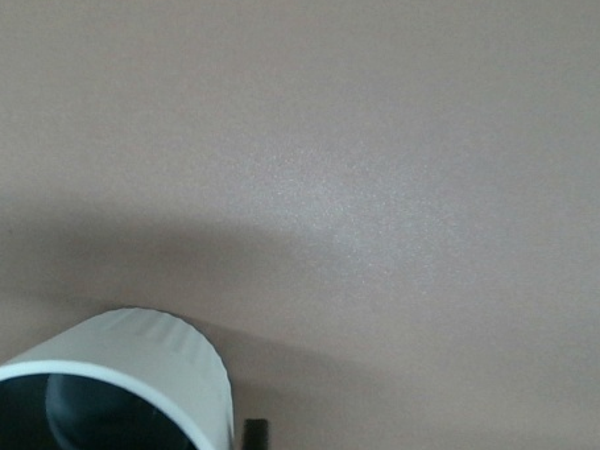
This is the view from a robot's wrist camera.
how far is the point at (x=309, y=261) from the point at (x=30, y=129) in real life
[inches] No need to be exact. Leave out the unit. 5
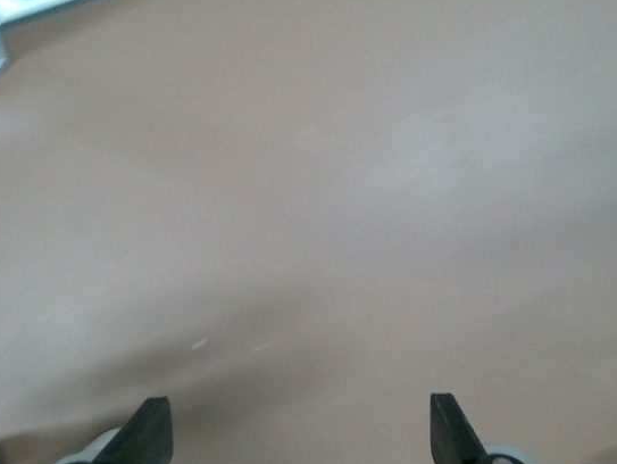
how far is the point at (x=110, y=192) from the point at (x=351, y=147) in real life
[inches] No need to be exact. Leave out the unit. 10
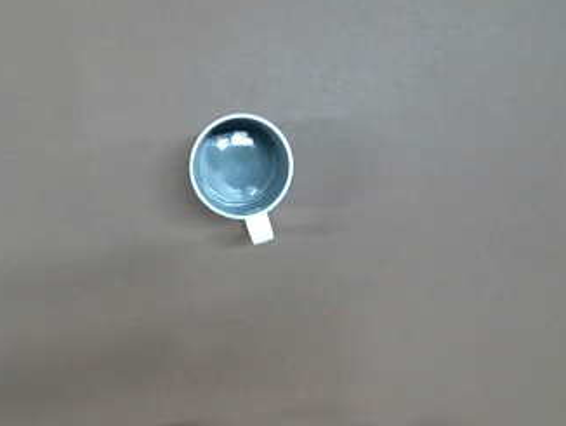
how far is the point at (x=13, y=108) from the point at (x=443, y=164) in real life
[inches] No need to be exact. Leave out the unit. 16
